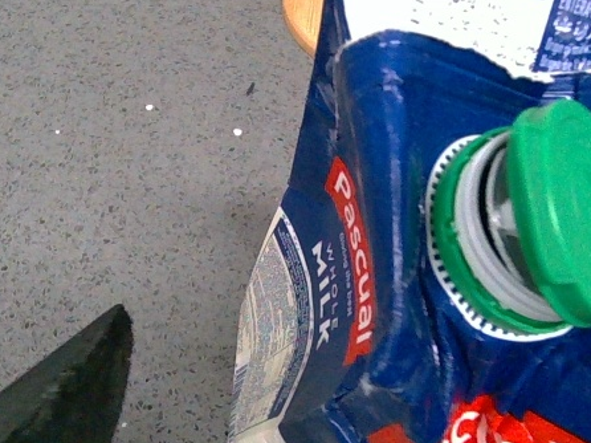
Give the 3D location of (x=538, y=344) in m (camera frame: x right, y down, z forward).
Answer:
(0.036, 0.018, 0.078)

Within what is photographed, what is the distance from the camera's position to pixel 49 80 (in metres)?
0.306

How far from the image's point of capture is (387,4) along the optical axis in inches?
3.06

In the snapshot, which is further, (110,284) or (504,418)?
(110,284)

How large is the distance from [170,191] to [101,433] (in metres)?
0.205

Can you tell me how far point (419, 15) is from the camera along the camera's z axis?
78 mm

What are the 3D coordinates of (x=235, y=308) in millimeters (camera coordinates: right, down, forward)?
(-29, 42, 257)

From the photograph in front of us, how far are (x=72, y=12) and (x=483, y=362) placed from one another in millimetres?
343

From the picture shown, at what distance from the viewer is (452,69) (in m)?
0.078

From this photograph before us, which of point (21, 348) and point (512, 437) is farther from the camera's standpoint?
point (21, 348)

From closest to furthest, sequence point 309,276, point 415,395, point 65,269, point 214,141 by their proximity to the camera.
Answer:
point 415,395 → point 309,276 → point 65,269 → point 214,141

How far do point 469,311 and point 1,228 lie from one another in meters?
0.248

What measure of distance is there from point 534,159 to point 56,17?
0.343 m

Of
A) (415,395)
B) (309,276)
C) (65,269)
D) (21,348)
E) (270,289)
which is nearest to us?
(415,395)

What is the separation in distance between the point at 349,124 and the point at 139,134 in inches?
9.45

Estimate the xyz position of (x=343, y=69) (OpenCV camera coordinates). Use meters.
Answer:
(0.007, -0.022, 0.078)

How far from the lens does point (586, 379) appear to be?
0.254 feet

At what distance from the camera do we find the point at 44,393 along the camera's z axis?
0.073 metres

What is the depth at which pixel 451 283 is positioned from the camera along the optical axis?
2.92 inches

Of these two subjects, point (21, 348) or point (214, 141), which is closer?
point (21, 348)

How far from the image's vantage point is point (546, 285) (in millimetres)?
62

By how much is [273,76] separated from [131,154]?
104 mm

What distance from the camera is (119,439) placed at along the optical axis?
220 millimetres
